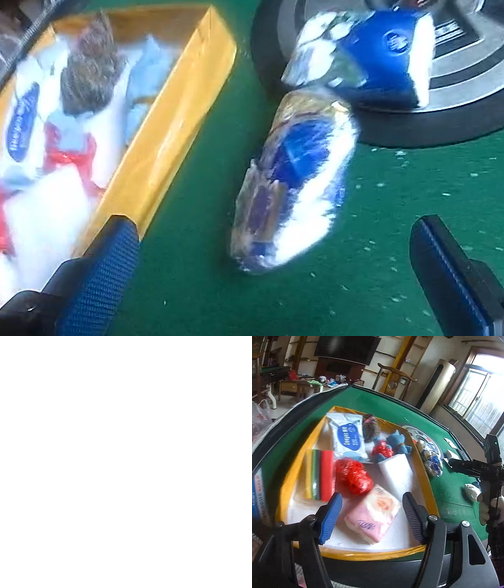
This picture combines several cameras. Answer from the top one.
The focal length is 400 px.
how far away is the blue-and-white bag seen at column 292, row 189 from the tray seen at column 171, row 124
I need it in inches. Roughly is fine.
About 4 inches.
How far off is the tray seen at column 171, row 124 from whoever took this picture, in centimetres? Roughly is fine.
About 22 centimetres.
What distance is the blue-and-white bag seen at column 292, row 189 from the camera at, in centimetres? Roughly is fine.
About 16 centimetres.
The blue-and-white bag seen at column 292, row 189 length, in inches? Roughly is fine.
About 3 inches.
